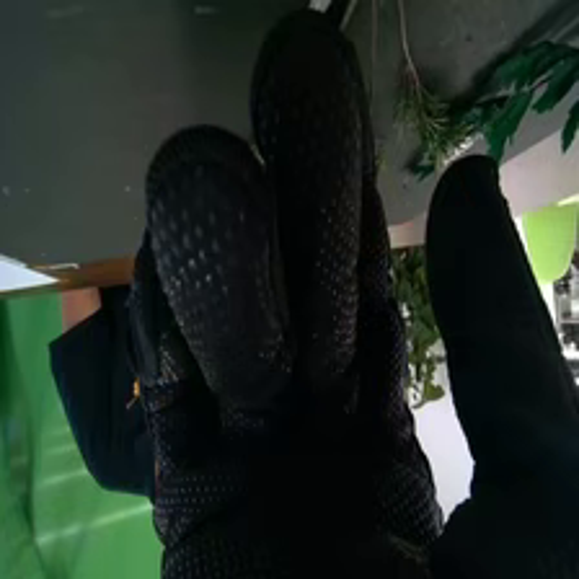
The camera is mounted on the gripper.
the surface at (63, 202) depth (from camera) ... 183 millimeters
distance camera to the surface at (538, 246) ... 1608 millimeters
distance camera to the surface at (47, 40) ... 93 millimeters
closer one (the surface at (135, 239), the surface at (143, 554)) ... the surface at (135, 239)
Distance (the surface at (538, 246), the surface at (135, 239)) ... 2027 millimeters
front-most of the surface at (133, 507), the surface at (140, 231) ... the surface at (140, 231)
Euclidean the surface at (133, 507)–the surface at (47, 40) ... 1369 millimeters
